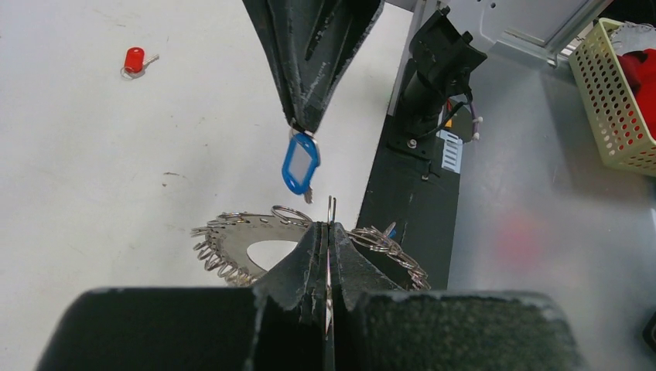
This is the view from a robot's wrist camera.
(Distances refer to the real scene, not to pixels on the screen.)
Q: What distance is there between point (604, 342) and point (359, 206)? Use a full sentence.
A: The distance from point (604, 342) to point (359, 206) is 35.1 centimetres.
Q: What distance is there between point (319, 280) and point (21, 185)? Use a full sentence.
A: The distance from point (319, 280) to point (21, 185) is 42.4 centimetres.
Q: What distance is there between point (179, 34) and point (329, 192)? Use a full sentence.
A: The distance from point (179, 34) to point (329, 192) is 33.2 centimetres.
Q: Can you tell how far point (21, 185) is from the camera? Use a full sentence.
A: From the look of it, point (21, 185) is 35.4 centimetres from the camera.
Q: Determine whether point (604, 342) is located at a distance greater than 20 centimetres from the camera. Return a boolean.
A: True
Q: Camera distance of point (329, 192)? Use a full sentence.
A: The depth of point (329, 192) is 42.8 centimetres.
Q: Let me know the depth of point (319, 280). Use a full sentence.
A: The distance between the lens and point (319, 280) is 8.7 centimetres.
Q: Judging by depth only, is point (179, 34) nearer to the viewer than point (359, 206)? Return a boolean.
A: False
